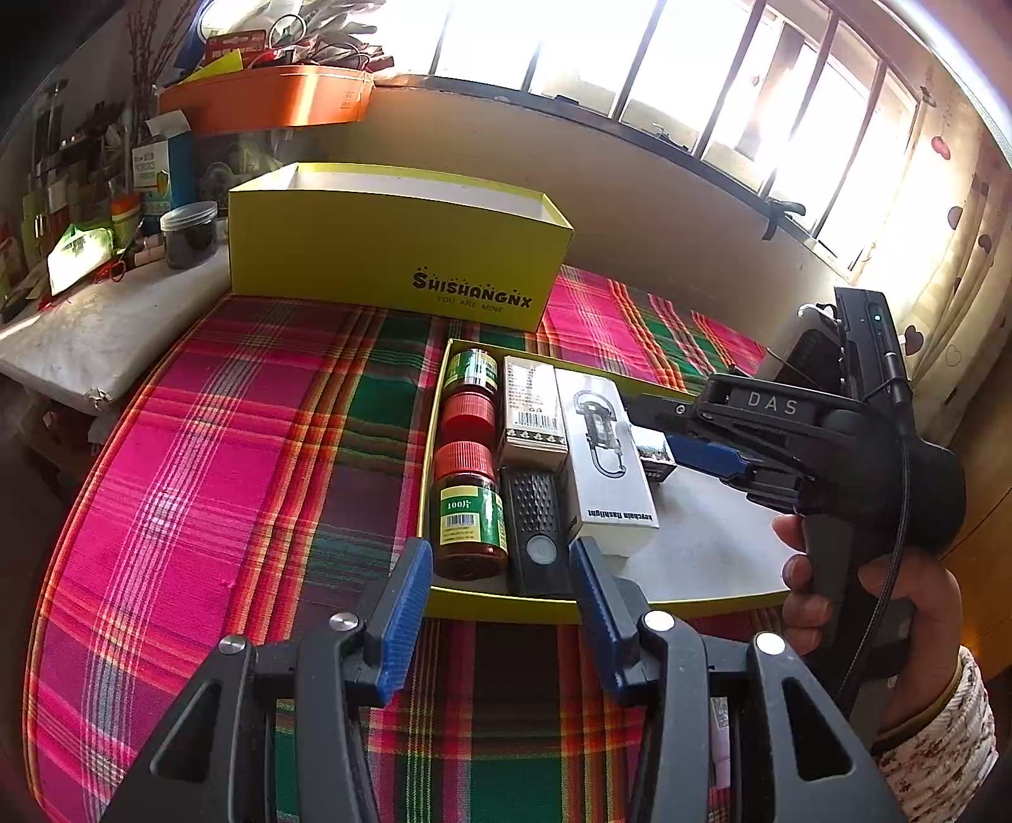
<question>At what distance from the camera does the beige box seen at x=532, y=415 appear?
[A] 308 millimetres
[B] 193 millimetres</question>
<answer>B</answer>
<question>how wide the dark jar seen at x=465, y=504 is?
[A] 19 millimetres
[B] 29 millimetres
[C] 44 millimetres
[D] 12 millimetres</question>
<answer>B</answer>
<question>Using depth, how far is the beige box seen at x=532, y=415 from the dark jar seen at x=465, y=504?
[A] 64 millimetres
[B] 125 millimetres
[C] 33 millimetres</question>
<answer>A</answer>
